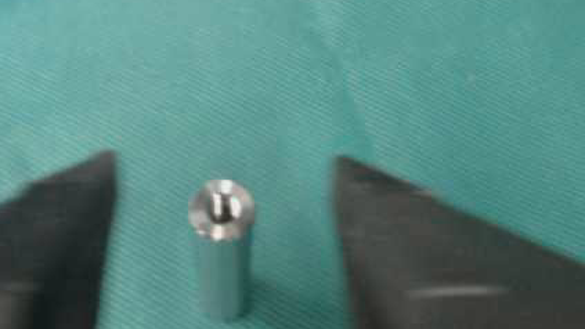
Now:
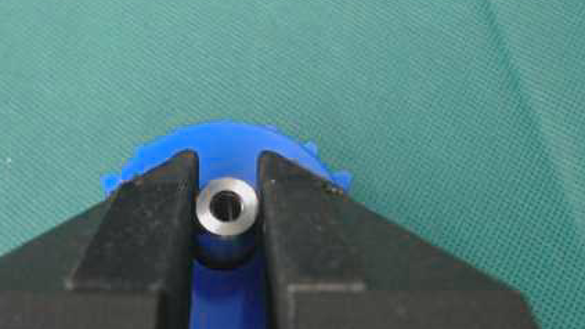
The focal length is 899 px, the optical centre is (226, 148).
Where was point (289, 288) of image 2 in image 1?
on the gripper
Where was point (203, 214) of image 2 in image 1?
moved
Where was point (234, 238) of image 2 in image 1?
moved
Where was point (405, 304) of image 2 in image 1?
on the gripper
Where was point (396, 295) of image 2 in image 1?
on the gripper
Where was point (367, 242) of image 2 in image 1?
on the gripper
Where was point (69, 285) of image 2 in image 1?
on the gripper
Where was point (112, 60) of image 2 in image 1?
out of view
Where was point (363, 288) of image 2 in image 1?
on the gripper
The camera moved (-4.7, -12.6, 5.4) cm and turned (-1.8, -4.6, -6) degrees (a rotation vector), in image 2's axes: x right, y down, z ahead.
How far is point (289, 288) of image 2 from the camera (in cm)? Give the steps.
Same point in image 1: it moves with the camera, so can't triangulate
Estimated depth ~ 10.1 cm
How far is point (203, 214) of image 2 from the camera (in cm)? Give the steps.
Same point in image 1: it moved, so can't triangulate
Estimated depth ~ 13.9 cm
